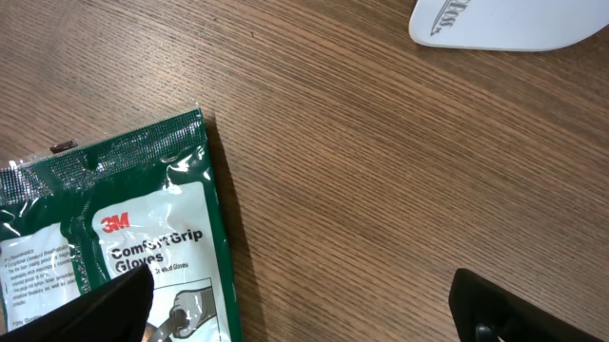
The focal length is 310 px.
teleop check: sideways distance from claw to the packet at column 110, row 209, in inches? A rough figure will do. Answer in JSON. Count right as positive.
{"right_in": -4}
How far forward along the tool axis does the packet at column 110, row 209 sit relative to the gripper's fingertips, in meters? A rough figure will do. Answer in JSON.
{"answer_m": 0.06}
